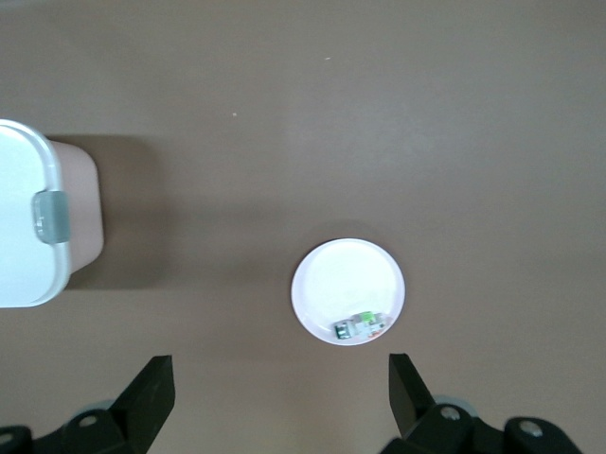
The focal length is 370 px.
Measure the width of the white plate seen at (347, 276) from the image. 18.7 centimetres.
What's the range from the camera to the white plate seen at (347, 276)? 60.8 centimetres.
